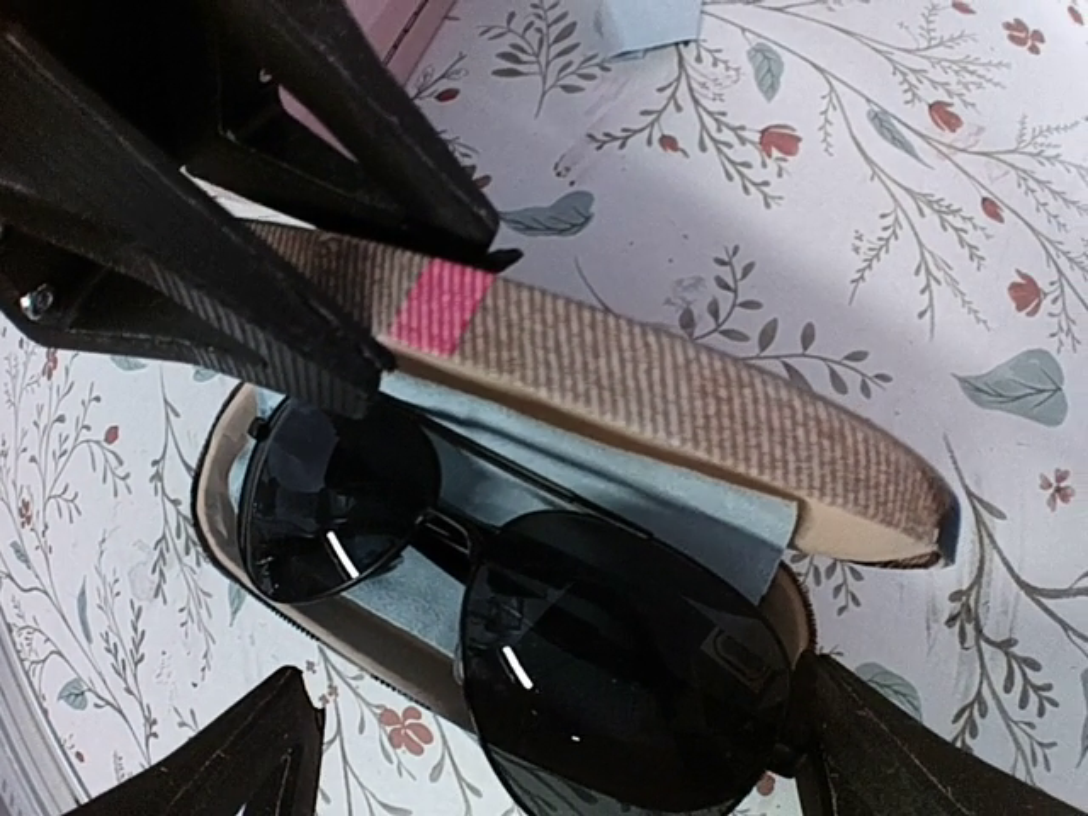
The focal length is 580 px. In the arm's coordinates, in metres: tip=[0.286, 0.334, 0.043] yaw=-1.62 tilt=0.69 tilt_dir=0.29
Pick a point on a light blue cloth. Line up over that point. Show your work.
Light blue cloth: pixel (646, 22)
Where the gripper would land: (595, 656)
Error right in the picture ≈ 0.026 m
Error up in the picture ≈ 0.169 m
Picture right, in the arm's axes = (cos(yaw), sin(yaw)) = (cos(-1.62), sin(-1.62)) = (-0.049, -0.999)
Picture up, in the arm's axes = (-sin(yaw), cos(yaw)) = (0.999, -0.049)
Move = error right × picture right + error up × picture up = 0.026 × (-0.049, -0.999) + 0.169 × (0.999, -0.049) = (0.168, -0.034) m
Goal = tip + move = (0.286, 0.334) + (0.168, -0.034) = (0.454, 0.300) m
Length of the move = √(0.168² + (-0.034)²) = 0.171 m
Lined up before moving (within 0.02 m)? 0.171 ≥ 0.02, so no
